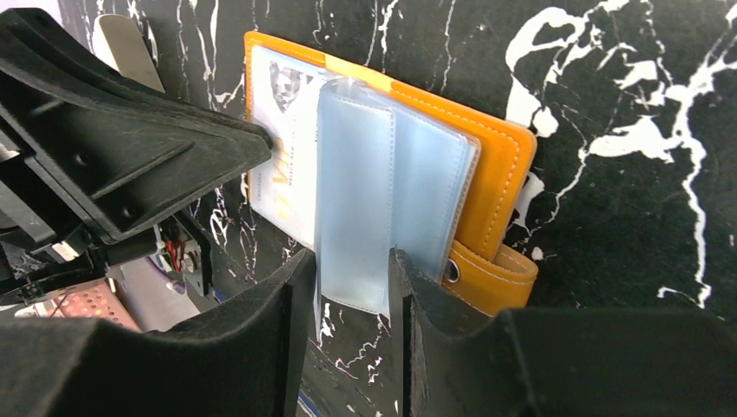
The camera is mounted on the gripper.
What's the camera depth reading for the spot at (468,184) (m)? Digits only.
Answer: 0.121
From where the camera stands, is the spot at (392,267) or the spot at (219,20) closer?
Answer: spot at (392,267)
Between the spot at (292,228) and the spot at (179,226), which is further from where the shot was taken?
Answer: spot at (179,226)
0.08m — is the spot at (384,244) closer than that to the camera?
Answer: No.
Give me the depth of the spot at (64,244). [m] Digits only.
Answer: 0.159
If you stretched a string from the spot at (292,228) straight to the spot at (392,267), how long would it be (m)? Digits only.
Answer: 0.096
